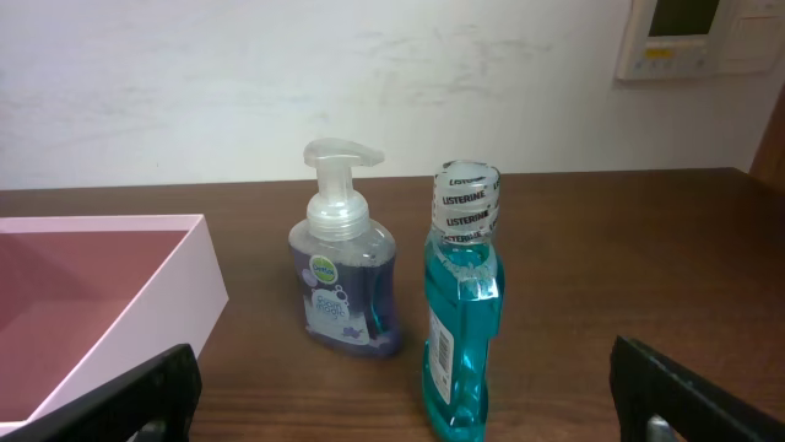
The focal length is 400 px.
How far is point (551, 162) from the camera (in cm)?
60.9
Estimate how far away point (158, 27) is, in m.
0.52
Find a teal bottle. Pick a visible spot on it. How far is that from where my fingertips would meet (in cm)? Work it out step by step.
Where the fingertips would meet: at (387, 366), depth ≈ 9.5 cm
Teal bottle: at (464, 269), depth ≈ 19.0 cm
Forward = object depth − fingertip depth = 19.0 − 9.5 = 9.5 cm
Right of the fingertips ≈ 3.6 cm
Down from the fingertips ≈ -1.1 cm
Total distance = √(forward² + right² + down²) = √(9.5² + 3.6² + (-1.1)²) = 10.2 cm
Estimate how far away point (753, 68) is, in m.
0.54
